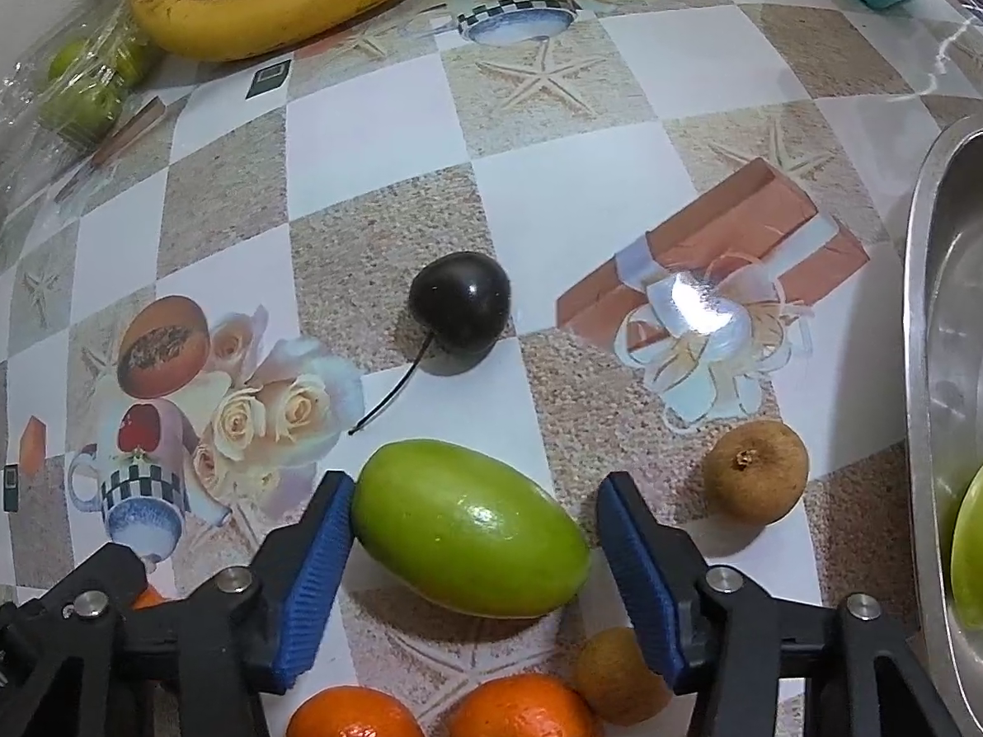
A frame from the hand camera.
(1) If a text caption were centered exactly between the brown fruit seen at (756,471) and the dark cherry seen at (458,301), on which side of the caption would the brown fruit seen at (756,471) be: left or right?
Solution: Right
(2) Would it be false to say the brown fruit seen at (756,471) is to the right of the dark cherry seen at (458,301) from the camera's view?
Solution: No
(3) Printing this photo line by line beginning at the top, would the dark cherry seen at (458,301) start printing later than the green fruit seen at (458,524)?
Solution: No
